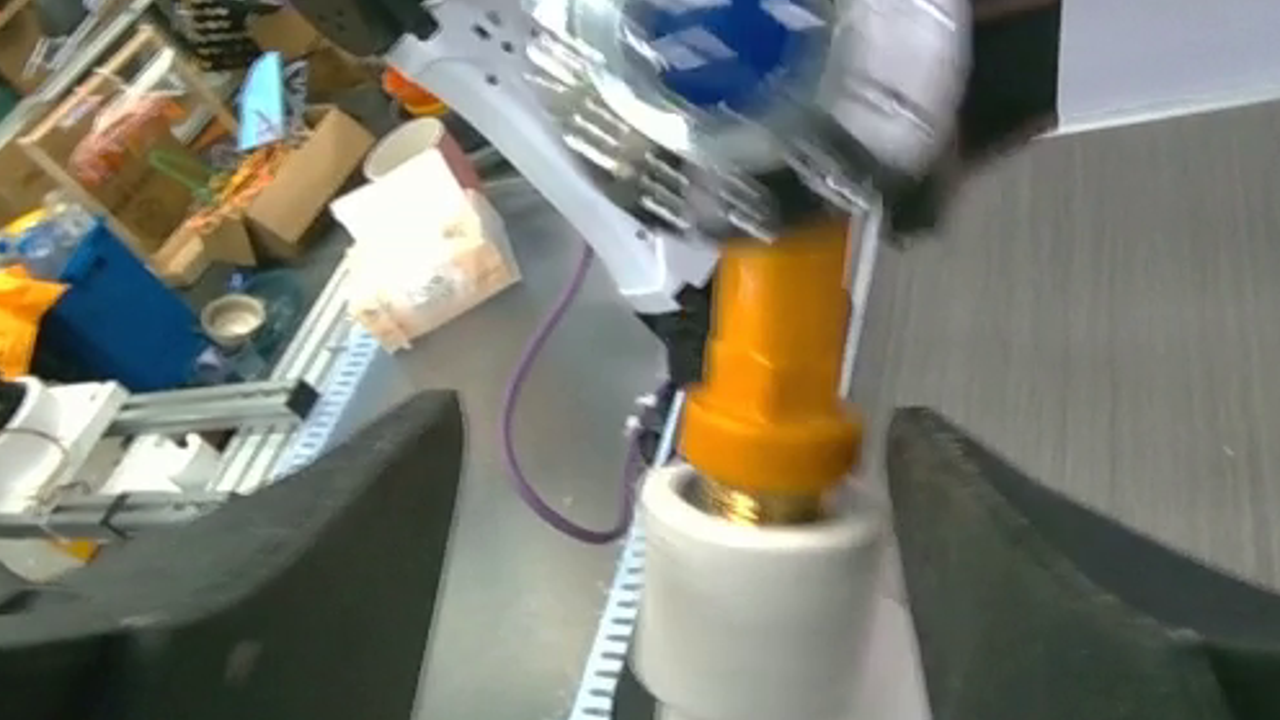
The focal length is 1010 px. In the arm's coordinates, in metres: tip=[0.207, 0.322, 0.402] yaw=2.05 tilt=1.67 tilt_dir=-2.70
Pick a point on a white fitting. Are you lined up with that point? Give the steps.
White fitting: at (752, 628)
Spot straight below the gripper: below the picture
Error right in the picture ≈ 0.008 m
Error up in the picture ≈ -0.030 m, ignoring height (the point only appears above the landing spot because of the viewpoint)
Picture right, in the arm's axes = (cos(yaw), sin(yaw)) = (cos(2.05), sin(2.05)) = (-0.461, 0.887)
Picture up, in the arm's axes = (-sin(yaw), cos(yaw)) = (-0.887, -0.461)
Move = error right · picture right + error up · picture up = 0.008 · (-0.461, 0.887) + (-0.030) · (-0.887, -0.461) = (0.023, 0.021) m
Goal = tip + move = (0.207, 0.322) + (0.023, 0.021) = (0.230, 0.343) m
Length of the move = √(0.023² + 0.021²) = 0.031 m
Lined up (within 0.02 m)? 0.031 ≥ 0.02, so no
